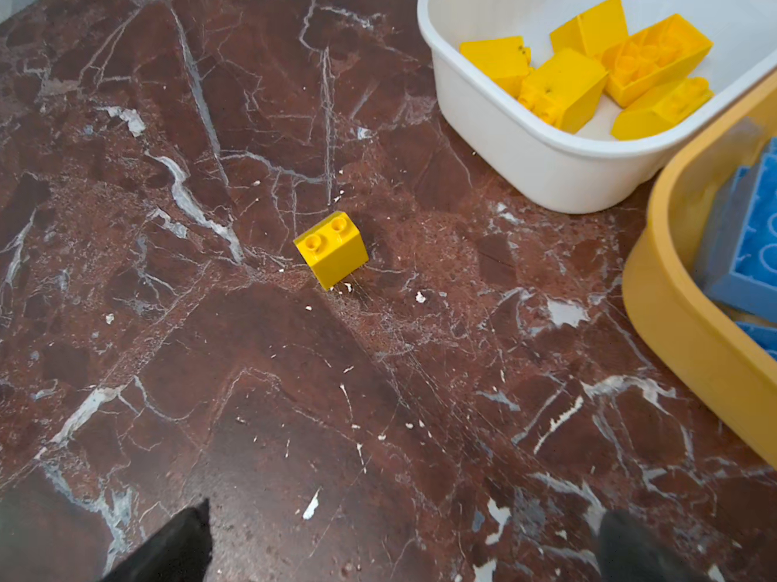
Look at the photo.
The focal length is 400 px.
<question>If the yellow brick at <594, 31> were dragged vertically to the bottom of the photo, would the bottom-left quarter contain it?</question>
<answer>no</answer>
<question>If the chunky yellow lego at <332, 248> should be pushed away from the yellow brick at <594, 31>, do the fingers go on its right or left side in the camera image?</question>
<answer>right</answer>
